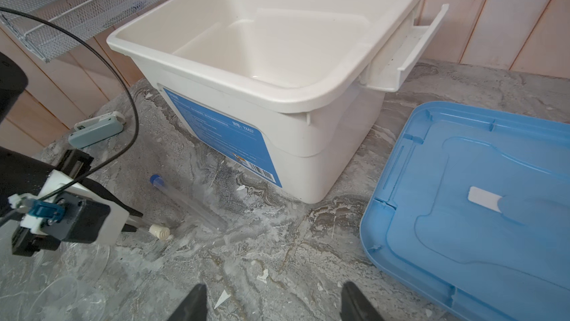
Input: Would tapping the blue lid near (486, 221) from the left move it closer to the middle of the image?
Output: no
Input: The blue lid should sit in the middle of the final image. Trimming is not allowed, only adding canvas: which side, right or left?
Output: right
